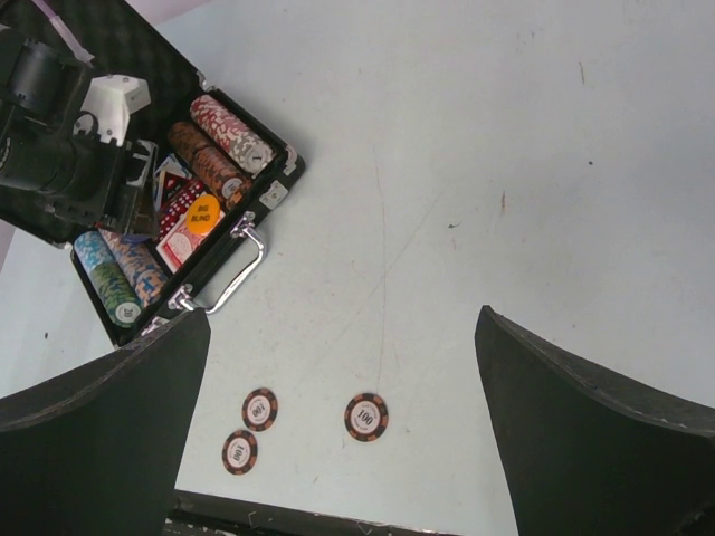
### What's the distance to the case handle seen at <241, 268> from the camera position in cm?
Roughly 53 centimetres from the viewpoint.

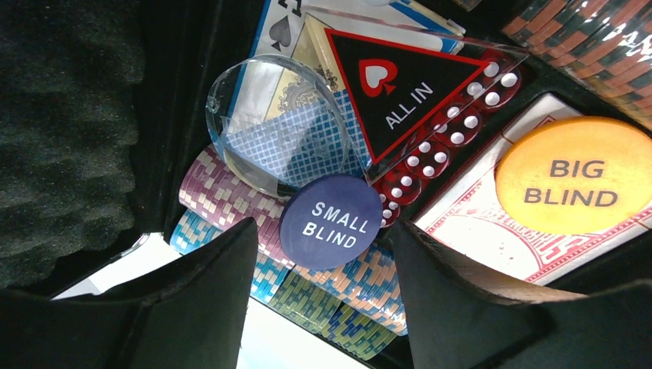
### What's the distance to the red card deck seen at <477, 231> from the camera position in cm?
Roughly 15 centimetres from the viewpoint.

